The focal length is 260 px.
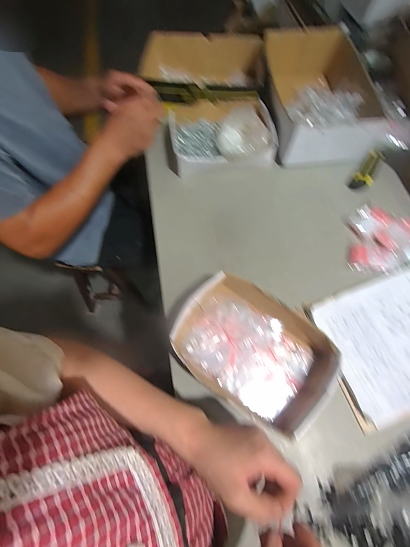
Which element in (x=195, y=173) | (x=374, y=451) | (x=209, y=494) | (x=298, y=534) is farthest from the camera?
(x=195, y=173)

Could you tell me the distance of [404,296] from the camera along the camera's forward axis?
0.503m

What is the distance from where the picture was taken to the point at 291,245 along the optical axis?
607 millimetres

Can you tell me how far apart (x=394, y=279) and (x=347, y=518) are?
0.406 meters

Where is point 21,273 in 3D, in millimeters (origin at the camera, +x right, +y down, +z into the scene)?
(-1283, -1, 1802)

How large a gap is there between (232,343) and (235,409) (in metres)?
0.112

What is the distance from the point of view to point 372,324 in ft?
1.587

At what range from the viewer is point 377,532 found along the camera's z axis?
1.225ft

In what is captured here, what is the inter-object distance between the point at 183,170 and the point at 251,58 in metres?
0.397

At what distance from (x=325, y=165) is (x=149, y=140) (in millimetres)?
417

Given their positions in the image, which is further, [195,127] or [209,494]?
[195,127]

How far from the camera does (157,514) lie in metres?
0.212

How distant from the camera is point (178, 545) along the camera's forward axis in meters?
0.213

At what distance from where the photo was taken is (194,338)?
0.461 m

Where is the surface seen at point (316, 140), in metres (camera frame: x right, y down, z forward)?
(0.235, -0.281, 0.544)

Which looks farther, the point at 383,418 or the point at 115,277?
the point at 115,277

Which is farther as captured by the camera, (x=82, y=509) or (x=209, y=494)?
(x=209, y=494)

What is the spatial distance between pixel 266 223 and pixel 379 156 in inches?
12.71

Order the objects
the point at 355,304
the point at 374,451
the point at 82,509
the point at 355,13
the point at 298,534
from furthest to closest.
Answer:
the point at 355,13
the point at 355,304
the point at 374,451
the point at 298,534
the point at 82,509

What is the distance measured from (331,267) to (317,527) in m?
0.433

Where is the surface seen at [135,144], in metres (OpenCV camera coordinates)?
(-0.140, -0.261, 0.521)

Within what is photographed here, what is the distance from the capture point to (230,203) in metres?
0.646

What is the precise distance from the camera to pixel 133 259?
77.2 cm
